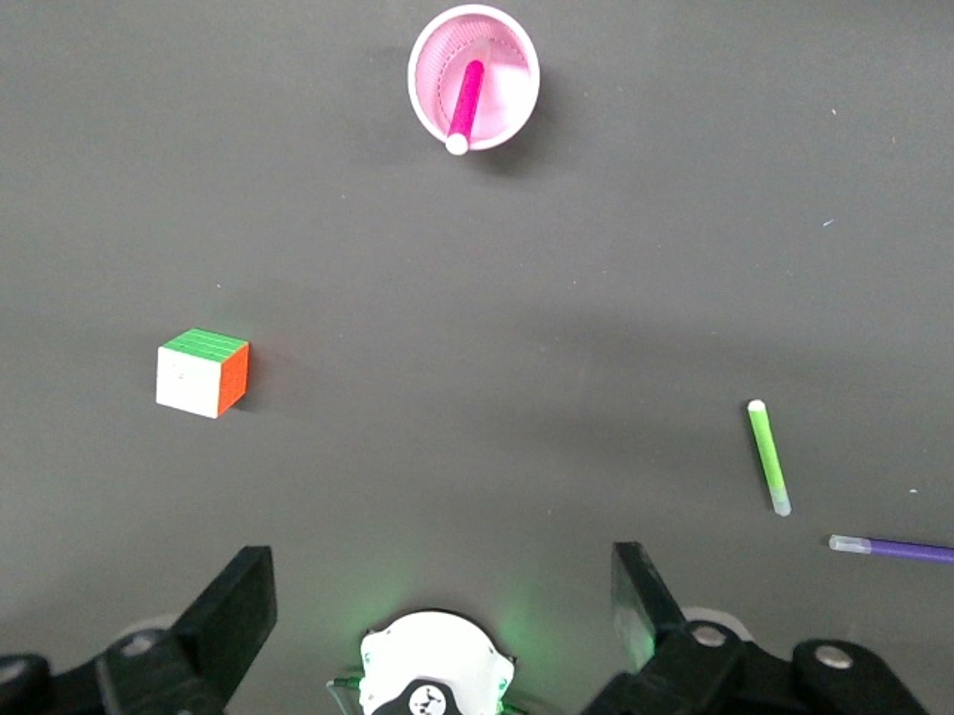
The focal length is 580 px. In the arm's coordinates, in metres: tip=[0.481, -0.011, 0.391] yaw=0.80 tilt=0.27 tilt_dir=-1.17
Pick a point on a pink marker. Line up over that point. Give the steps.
Pink marker: at (465, 112)
Going straight down, the gripper lands at: (514, 291)
Error right in the picture ≈ -0.026 m
Error up in the picture ≈ 0.146 m
Picture right, in the arm's axes = (cos(yaw), sin(yaw)) = (cos(0.80), sin(0.80)) = (0.697, 0.717)
Picture up, in the arm's axes = (-sin(yaw), cos(yaw)) = (-0.717, 0.697)
Move = error right * picture right + error up * picture up = -0.026 * (0.697, 0.717) + 0.146 * (-0.717, 0.697) = (-0.123, 0.083) m
Goal = tip + move = (0.481, -0.011) + (-0.123, 0.083) = (0.358, 0.072) m
Distance to move = sqrt((-0.123)^2 + 0.083^2) = 0.148 m
Lined up to begin with (within 0.02 m)? 0.148 >= 0.02, so no
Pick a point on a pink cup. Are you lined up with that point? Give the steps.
Pink cup: at (468, 33)
Going straight down, the gripper lands at: (514, 291)
Error right in the picture ≈ -0.029 m
Error up in the picture ≈ 0.203 m
Picture right, in the arm's axes = (cos(yaw), sin(yaw)) = (cos(0.80), sin(0.80)) = (0.697, 0.717)
Picture up, in the arm's axes = (-sin(yaw), cos(yaw)) = (-0.717, 0.697)
Move = error right * picture right + error up * picture up = -0.029 * (0.697, 0.717) + 0.203 * (-0.717, 0.697) = (-0.166, 0.121) m
Goal = tip + move = (0.481, -0.011) + (-0.166, 0.121) = (0.315, 0.110) m
Distance to move = sqrt((-0.166)^2 + 0.121^2) = 0.205 m
Lined up (within 0.02 m)? 0.205 >= 0.02, so no
